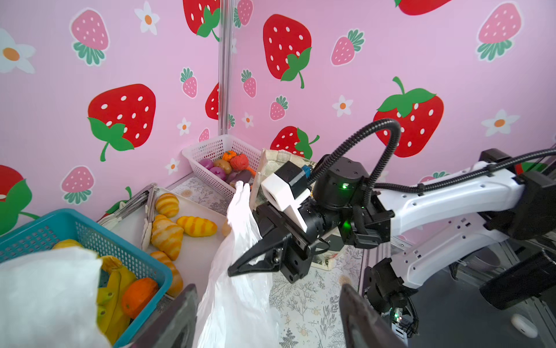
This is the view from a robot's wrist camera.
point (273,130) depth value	80.4 centimetres
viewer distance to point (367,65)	55.9 centimetres
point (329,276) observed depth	58.3 centimetres
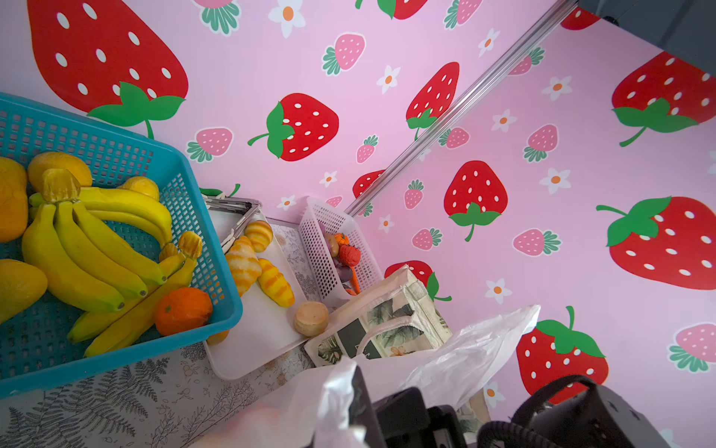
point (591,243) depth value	58.7 centimetres
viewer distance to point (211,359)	39.8 centimetres
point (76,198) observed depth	34.0 centimetres
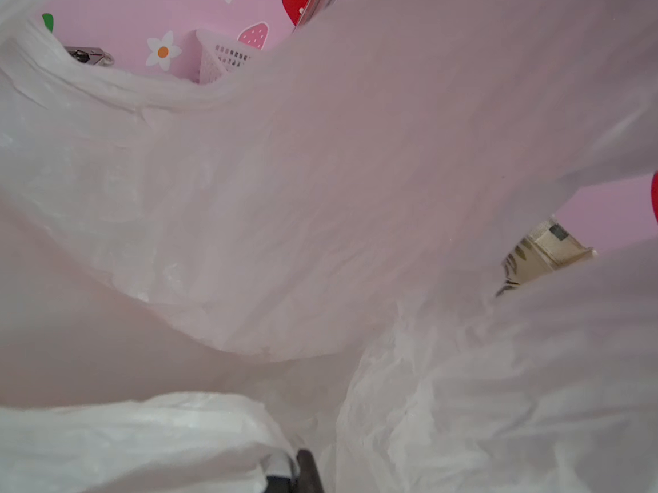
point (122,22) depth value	53.9 centimetres
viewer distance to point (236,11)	66.0 centimetres
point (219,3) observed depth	62.5 centimetres
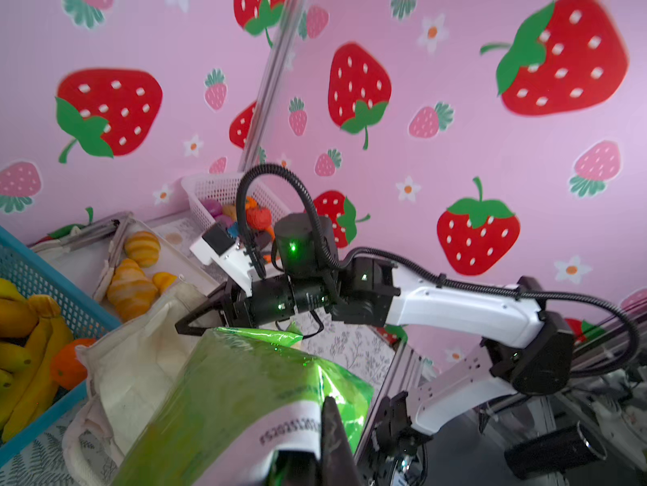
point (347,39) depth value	66.7 centimetres
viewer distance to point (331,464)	6.2 centimetres
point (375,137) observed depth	70.1 centimetres
